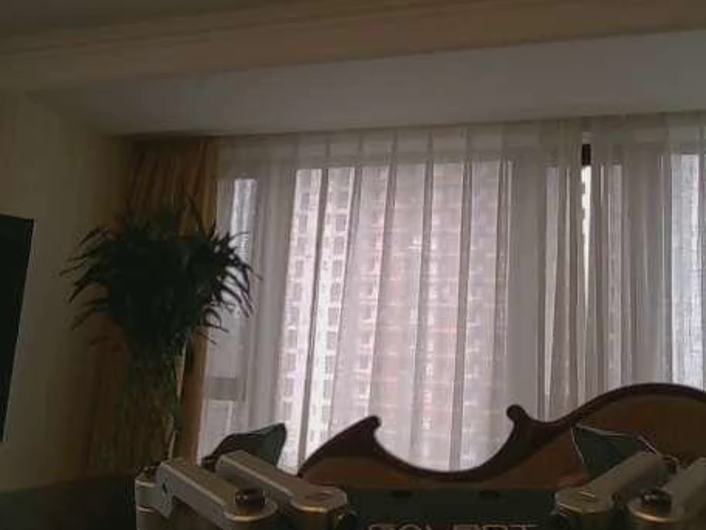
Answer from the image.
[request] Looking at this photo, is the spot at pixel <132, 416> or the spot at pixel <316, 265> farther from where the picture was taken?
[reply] The spot at pixel <316, 265>
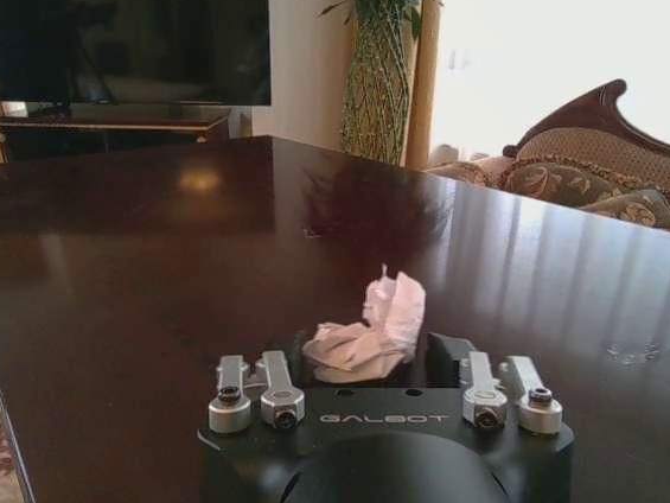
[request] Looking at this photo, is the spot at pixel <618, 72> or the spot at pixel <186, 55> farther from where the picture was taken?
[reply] The spot at pixel <186, 55>
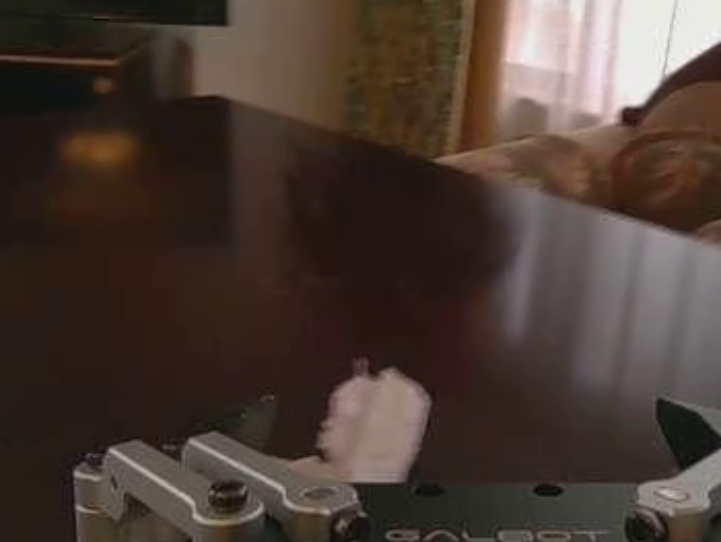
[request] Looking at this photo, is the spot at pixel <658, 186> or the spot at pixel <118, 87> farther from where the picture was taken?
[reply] The spot at pixel <118, 87>
